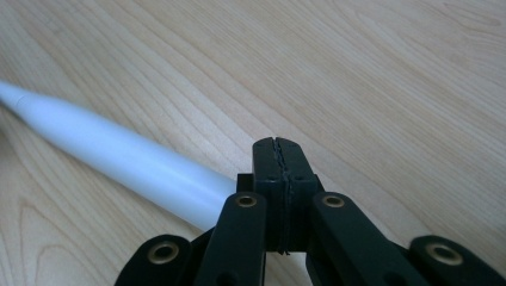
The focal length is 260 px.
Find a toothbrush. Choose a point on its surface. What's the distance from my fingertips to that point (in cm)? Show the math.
Where the fingertips would meet: pixel (273, 157), depth ~ 11.2 cm
Toothbrush: pixel (171, 180), depth ~ 10.2 cm
Ahead = object depth - fingertip depth = 10.2 - 11.2 = -1.0 cm
Right of the fingertips ~ -4.1 cm
Down from the fingertips ~ 0.8 cm
Distance = sqrt(ahead**2 + right**2 + down**2) = sqrt((-1.0)**2 + (-4.1)**2 + 0.8**2) = 4.3 cm
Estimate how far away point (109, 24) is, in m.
0.193
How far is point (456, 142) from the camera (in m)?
0.134
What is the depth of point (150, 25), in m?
0.189
